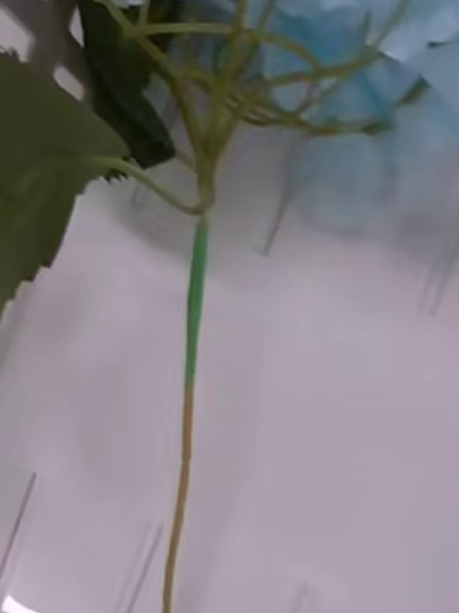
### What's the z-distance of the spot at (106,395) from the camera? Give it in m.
0.253 meters.

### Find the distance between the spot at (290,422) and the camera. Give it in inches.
9.7 inches.

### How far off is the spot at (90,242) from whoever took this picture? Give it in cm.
25.5 centimeters.

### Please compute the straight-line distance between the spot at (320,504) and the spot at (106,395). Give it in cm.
8.6 centimeters.

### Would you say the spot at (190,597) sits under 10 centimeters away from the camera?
Nope.

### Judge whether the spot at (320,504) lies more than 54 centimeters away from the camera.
Nope.

